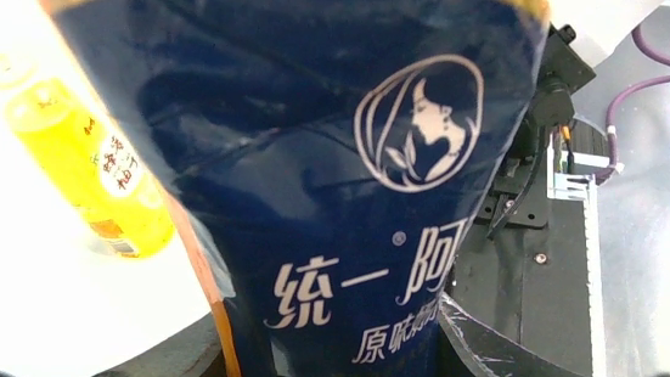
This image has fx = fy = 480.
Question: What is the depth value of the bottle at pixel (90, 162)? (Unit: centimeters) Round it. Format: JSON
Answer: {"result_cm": 34}

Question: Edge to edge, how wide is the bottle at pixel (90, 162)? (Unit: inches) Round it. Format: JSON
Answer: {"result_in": 2}

